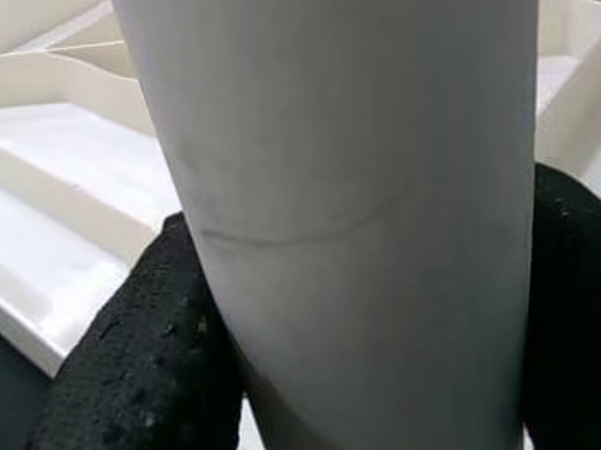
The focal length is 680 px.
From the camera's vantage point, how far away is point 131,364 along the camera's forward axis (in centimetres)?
6.4

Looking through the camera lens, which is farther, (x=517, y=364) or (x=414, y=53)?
(x=517, y=364)

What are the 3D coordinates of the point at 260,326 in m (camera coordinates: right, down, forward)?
(-0.004, 0.010, 0.066)

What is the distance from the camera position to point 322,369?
0.217 feet

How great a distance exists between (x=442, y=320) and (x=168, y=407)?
1.02 inches

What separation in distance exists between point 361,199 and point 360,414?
25mm

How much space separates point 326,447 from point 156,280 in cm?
2.5

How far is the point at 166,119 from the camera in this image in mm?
59

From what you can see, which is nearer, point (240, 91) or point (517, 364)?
point (240, 91)

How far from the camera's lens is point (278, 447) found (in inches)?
3.10

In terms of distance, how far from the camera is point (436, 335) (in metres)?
0.063

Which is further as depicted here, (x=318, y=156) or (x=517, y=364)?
(x=517, y=364)

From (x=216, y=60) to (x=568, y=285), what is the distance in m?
0.042

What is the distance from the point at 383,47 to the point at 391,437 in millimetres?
40

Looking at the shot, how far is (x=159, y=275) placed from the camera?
0.072m

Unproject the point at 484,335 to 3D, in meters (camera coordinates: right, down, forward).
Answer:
(0.018, 0.010, 0.065)

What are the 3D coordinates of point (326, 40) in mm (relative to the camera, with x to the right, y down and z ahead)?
(2, -14, 50)

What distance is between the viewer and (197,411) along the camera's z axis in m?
0.067

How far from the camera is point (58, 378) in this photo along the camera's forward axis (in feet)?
0.215

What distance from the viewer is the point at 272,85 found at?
0.052m
